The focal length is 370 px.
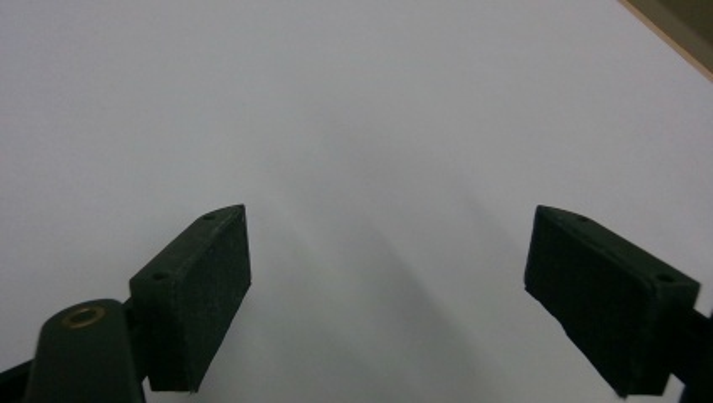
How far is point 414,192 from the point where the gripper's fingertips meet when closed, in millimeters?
41

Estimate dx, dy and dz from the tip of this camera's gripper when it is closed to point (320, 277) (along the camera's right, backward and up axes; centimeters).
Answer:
(-2.1, -0.8, -1.9)

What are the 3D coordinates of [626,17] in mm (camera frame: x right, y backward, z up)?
(226, -302, 153)

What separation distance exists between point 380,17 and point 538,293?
0.163 m

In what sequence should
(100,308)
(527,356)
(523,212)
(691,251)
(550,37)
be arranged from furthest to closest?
(550,37) > (691,251) > (523,212) > (527,356) > (100,308)

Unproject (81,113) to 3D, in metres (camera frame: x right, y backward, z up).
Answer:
(-0.091, -0.120, 0.029)

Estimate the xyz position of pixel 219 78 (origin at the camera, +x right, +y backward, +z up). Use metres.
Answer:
(-0.054, -0.144, 0.049)

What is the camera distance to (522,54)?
0.737 feet

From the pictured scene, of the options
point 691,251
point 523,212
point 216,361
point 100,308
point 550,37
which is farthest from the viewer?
point 550,37

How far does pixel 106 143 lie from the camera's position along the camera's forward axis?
0.118 meters

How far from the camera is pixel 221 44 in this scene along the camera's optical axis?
0.498 ft

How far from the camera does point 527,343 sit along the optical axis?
13.4 cm

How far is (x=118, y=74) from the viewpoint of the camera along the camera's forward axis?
0.428ft

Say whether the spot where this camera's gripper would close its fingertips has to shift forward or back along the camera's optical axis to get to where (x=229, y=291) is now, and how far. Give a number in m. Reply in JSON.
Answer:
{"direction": "back", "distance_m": 0.029}

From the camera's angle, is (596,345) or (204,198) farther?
(204,198)

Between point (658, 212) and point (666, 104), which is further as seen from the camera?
point (666, 104)

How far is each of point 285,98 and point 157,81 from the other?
47mm

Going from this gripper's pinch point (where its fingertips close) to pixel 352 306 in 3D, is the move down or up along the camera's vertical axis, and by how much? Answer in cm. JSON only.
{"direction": "down", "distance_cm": 2.8}

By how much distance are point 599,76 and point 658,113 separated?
4.8cm

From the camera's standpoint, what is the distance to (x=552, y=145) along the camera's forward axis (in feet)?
0.633

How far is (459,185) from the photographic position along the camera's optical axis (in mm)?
159

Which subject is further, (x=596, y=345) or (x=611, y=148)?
(x=611, y=148)

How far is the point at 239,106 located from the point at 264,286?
0.231 ft

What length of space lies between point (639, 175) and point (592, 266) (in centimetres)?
17.3

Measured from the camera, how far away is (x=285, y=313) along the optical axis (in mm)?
112

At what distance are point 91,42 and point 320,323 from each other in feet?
0.428

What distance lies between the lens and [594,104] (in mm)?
225
